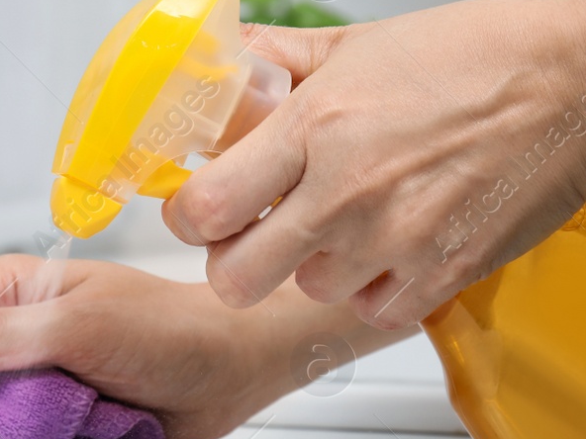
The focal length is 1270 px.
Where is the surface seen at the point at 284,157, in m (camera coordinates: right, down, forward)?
(0.00, -0.02, 0.39)

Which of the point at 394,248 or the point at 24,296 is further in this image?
the point at 24,296

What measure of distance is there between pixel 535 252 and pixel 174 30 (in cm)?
16

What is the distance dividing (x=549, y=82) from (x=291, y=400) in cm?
23

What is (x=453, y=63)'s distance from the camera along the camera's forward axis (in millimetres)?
397

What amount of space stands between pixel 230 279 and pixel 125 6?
875 millimetres

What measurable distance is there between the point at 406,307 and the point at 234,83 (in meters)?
0.09

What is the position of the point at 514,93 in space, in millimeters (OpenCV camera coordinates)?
(67, -39, 398)

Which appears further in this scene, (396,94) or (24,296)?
(24,296)

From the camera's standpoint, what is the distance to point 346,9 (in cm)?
174

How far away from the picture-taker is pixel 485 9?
40 centimetres

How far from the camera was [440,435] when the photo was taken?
1.85 feet

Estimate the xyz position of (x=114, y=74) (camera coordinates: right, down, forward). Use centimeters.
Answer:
(-5, -4, 35)

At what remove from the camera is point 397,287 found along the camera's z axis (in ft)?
1.36

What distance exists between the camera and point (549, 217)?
1.34 feet

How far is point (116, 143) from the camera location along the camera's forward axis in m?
0.36

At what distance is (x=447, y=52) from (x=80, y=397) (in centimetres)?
17

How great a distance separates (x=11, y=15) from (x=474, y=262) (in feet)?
2.60

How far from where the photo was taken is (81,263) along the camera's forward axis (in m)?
0.49

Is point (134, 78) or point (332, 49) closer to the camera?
point (134, 78)

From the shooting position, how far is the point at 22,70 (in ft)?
3.71
